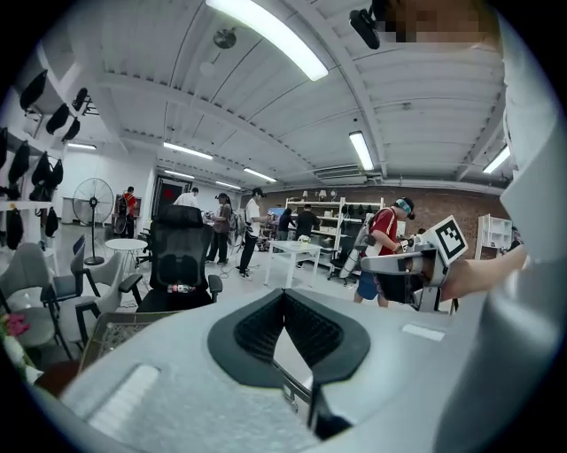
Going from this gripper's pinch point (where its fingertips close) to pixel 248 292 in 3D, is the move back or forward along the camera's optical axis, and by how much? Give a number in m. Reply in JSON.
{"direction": "forward", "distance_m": 1.752}

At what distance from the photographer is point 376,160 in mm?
2604

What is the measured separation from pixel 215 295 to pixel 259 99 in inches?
100.22

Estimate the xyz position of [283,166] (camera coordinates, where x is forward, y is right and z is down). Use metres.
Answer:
(4.098, 0.052, -1.819)

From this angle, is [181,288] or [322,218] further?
[322,218]

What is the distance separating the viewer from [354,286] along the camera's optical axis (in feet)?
8.067

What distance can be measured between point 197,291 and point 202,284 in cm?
7.6

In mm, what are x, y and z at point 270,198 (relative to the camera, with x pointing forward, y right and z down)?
(5773, -473, -1083)

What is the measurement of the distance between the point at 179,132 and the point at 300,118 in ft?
9.240

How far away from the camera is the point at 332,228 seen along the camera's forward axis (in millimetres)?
3517

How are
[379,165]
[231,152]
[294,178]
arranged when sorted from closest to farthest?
1. [379,165]
2. [231,152]
3. [294,178]

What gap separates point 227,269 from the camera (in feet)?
8.402

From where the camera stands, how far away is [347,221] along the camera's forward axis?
3.224 meters

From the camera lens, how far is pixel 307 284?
2414 mm

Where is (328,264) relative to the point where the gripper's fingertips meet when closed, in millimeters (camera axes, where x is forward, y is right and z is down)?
(3269, 1243, 1067)

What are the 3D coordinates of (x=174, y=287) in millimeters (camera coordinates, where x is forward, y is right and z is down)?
(845, -855, 515)

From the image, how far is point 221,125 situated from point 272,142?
44.19 inches

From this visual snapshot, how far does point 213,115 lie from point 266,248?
4.040 meters

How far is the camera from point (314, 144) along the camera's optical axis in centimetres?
265.2

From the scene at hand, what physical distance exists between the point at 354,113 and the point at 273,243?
8.050 ft

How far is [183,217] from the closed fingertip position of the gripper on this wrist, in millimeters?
1166

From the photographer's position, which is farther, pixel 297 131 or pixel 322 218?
pixel 322 218

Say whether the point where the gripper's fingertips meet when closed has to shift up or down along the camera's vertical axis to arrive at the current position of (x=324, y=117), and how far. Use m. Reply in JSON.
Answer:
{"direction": "up", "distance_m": 1.793}

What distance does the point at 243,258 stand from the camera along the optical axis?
7.649 feet

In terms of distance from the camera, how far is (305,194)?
4276 millimetres

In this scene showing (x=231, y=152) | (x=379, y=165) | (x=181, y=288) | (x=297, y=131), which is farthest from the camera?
(x=231, y=152)

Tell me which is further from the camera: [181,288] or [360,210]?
[360,210]
